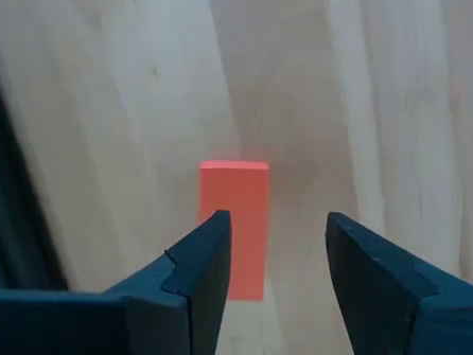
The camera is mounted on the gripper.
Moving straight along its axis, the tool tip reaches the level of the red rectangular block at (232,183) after 3.4 cm.
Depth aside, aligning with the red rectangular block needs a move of 1.7 cm to the left and 0.1 cm up.
